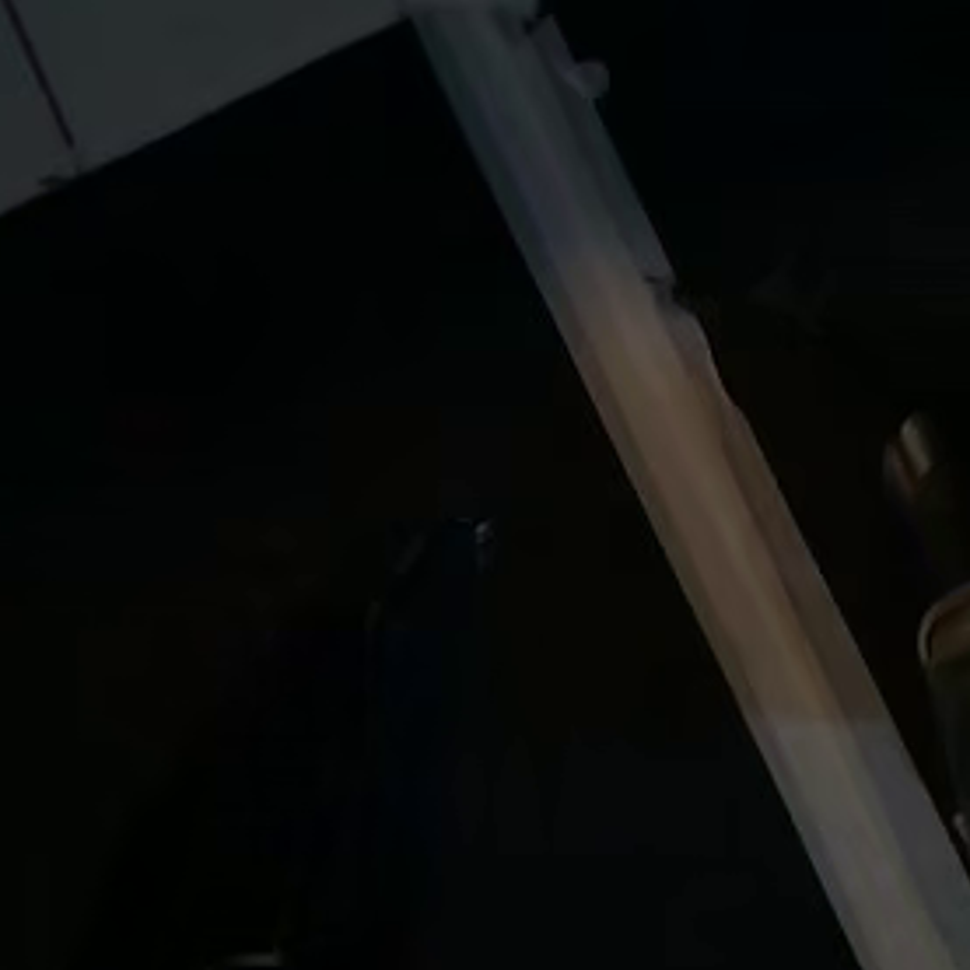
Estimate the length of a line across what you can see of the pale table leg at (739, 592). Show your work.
Physical size ≈ 5.8 cm
Edges: (693, 615), (811, 559)
Apparent size = √((811 - 693)² + (615 - 559)²) = 131 px
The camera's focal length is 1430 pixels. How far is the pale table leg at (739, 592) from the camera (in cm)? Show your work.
Distance from the camera = focal length · physical size / apparent size = 1430 · 5.8 / 131 = 63.3 cm
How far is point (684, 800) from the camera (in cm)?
63.9
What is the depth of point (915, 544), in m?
0.64
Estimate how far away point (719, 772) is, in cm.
63.8
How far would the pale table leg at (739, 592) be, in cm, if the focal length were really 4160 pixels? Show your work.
Distance from the camera = focal length · physical size / apparent size = 4160 · 5.8 / 131 = 184.2 cm
